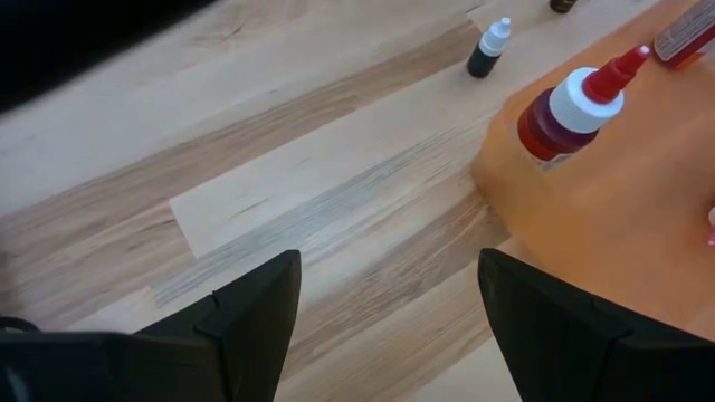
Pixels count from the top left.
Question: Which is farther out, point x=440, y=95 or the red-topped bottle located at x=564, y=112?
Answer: point x=440, y=95

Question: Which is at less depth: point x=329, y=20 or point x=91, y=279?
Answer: point x=91, y=279

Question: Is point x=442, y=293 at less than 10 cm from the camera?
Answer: no

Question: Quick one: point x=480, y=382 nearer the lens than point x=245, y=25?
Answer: yes

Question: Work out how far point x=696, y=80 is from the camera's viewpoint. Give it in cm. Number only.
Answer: 29.8

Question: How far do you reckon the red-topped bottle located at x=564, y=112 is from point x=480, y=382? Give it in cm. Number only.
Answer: 15.8

